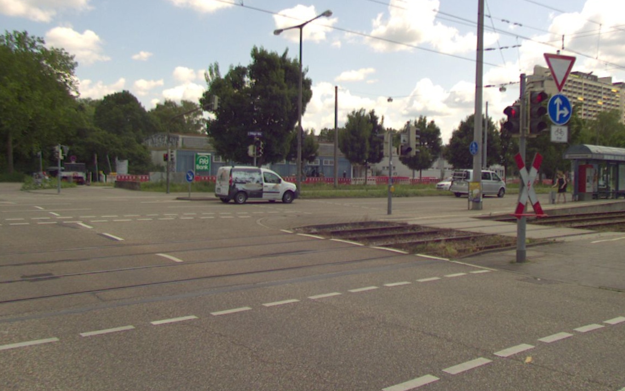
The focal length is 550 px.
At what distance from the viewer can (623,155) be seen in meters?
30.4

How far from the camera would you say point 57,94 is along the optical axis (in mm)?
65876

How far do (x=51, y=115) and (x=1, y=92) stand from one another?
5629mm

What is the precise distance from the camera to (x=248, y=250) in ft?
35.8

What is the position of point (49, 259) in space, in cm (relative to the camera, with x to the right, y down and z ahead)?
(-449, 105, 962)

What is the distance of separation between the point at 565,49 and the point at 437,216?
10.0 m

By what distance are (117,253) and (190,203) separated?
47.2 ft

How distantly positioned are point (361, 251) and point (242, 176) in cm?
1599

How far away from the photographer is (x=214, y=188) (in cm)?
2544

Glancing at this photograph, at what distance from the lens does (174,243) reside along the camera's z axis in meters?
11.9

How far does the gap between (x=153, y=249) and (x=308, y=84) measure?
38465 mm

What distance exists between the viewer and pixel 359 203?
2825 centimetres

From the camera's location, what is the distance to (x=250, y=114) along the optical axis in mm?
45111

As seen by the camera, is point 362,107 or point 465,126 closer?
point 362,107

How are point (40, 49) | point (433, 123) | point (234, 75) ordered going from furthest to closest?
point (433, 123)
point (40, 49)
point (234, 75)

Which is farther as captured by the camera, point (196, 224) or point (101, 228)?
point (196, 224)

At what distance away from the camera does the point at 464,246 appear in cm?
1192

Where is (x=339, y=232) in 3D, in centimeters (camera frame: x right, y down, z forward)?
(79, 102, 1582)

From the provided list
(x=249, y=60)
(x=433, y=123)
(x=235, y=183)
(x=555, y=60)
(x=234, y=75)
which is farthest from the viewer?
(x=433, y=123)

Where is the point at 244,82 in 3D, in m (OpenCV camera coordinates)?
(-6.09, -9.89, 49.22)

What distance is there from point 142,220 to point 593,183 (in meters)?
25.4

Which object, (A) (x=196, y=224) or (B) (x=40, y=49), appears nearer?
(A) (x=196, y=224)

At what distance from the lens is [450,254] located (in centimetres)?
1058
